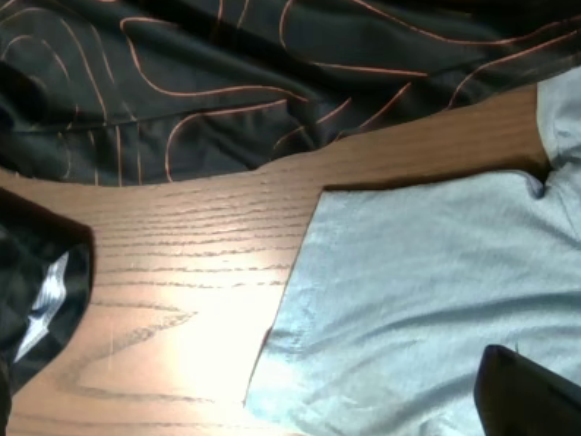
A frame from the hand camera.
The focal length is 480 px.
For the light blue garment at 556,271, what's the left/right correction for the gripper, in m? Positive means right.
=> 0.160
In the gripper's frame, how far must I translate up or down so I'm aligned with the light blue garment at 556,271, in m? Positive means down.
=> 0.055
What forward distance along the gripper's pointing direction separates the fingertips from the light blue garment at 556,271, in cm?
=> 13.4
